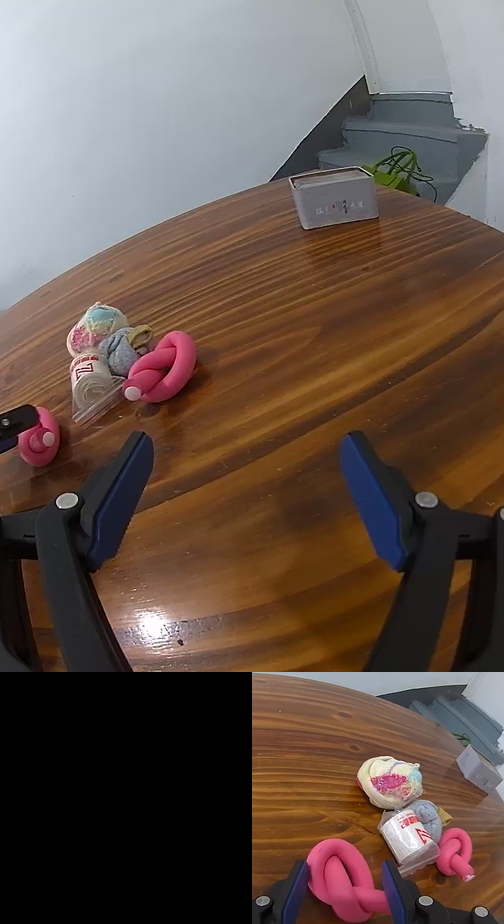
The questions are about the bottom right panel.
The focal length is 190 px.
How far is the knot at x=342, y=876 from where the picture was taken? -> About 0.117m.
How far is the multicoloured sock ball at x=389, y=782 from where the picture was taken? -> About 0.183m.
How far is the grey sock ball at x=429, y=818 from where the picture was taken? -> About 0.185m.
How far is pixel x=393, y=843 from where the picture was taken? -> About 0.162m.
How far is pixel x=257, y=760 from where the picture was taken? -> About 0.174m.
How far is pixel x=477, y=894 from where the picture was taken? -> About 0.199m.
